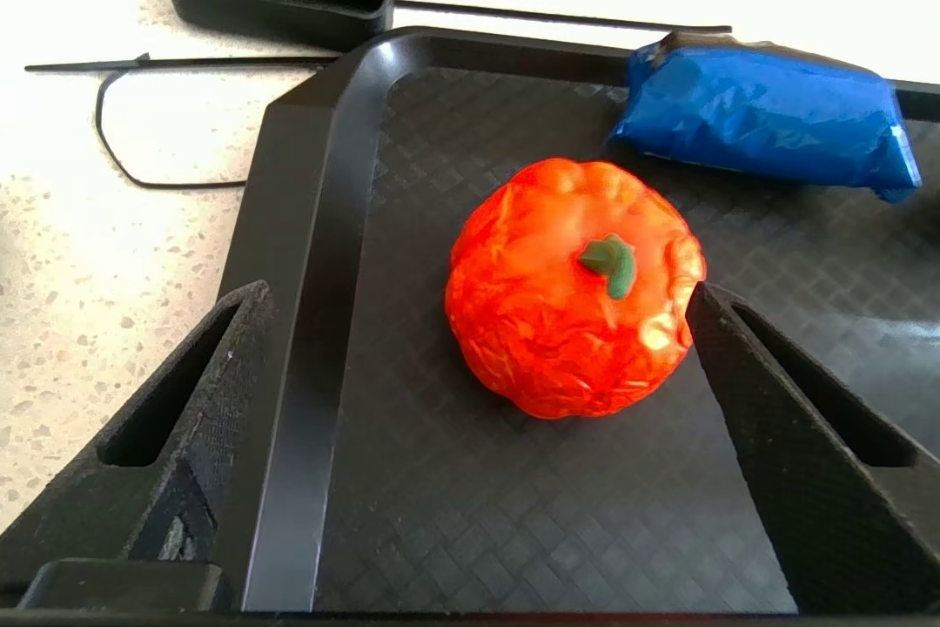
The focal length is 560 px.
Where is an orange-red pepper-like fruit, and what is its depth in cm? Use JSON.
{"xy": [575, 258], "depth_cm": 15.8}
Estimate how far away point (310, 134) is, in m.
0.209
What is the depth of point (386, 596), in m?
0.167
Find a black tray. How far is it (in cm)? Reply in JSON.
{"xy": [501, 510], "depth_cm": 18.0}
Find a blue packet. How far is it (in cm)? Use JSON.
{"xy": [765, 110], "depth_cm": 21.3}
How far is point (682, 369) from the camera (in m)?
0.207
